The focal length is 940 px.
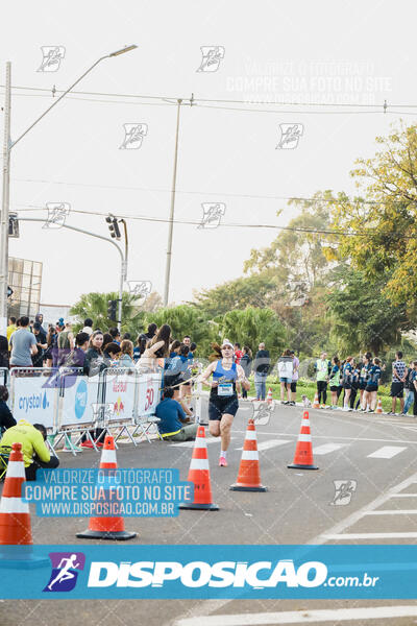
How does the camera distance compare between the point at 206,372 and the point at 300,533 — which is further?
the point at 206,372

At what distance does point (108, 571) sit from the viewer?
6.68 m

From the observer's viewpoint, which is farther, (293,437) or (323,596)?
(293,437)

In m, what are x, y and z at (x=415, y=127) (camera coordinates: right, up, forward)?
(7.22, 6.45, 32.62)

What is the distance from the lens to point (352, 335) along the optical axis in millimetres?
51656

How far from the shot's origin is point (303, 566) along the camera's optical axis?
697cm

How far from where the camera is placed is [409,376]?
27312 mm

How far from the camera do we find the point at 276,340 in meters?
50.1

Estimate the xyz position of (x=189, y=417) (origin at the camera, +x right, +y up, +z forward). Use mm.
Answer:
(-394, -2140, 19109)

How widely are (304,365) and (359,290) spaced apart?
8439mm

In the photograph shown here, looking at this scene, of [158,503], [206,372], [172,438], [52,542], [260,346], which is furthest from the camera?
[260,346]

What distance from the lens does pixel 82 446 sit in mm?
15492

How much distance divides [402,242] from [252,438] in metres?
24.2

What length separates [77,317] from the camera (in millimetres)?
47875

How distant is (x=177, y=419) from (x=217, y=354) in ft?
9.67

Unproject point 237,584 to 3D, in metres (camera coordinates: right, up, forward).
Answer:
(0.20, -1.89, 6.52)

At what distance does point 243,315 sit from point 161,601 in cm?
4358

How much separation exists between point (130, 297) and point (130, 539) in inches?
1578

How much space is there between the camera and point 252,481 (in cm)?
1107

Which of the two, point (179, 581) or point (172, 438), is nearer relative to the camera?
point (179, 581)

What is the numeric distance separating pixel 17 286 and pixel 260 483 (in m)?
54.4

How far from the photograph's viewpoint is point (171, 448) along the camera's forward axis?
1584cm

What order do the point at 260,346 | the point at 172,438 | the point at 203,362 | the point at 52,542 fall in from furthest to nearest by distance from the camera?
the point at 203,362 → the point at 260,346 → the point at 172,438 → the point at 52,542
